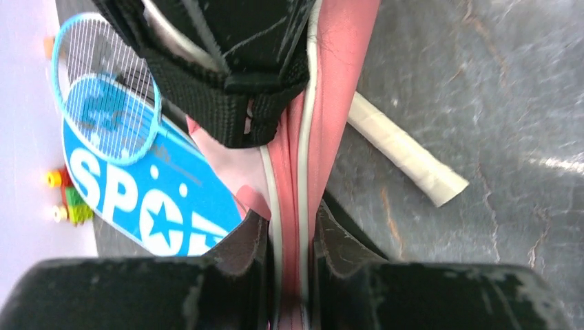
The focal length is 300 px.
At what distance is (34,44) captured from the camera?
1.593 feet

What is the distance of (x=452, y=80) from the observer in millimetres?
240

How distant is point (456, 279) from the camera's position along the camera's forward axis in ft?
0.106

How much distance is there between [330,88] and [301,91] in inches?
0.48

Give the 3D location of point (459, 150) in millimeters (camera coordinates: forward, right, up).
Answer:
(247, 136, 13)

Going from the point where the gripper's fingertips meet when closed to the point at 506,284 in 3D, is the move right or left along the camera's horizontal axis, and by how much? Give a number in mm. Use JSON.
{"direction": "right", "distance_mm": 25}

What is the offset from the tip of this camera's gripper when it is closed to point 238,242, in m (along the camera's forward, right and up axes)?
(-0.061, -0.015, -0.004)

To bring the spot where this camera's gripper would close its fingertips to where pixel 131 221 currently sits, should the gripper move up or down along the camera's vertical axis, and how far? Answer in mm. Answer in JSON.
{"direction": "down", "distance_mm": 70}

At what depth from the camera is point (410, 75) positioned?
253 millimetres

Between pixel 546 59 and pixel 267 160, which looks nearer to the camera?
pixel 267 160

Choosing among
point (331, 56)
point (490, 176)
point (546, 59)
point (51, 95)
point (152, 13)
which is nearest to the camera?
point (152, 13)

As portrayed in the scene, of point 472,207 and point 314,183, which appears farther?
point 472,207

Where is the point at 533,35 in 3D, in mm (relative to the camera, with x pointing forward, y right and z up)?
(210, 169, 94)

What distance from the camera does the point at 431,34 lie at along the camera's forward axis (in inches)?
9.45

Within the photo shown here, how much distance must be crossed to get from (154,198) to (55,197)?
0.824 ft

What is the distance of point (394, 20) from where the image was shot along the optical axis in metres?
0.251

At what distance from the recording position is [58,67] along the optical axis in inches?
18.54

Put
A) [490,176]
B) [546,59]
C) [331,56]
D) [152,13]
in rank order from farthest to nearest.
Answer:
1. [490,176]
2. [546,59]
3. [331,56]
4. [152,13]

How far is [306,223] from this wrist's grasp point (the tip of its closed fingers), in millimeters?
58

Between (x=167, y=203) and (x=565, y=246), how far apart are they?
0.439 metres

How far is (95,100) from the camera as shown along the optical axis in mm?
439

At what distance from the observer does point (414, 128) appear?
261 mm

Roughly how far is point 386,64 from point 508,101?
0.323ft

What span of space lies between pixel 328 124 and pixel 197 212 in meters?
0.346

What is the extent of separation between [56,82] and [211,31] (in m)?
0.556

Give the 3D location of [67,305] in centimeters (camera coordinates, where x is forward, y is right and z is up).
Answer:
(3.0, -2.4, -1.4)

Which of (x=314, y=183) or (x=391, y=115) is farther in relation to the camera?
(x=391, y=115)
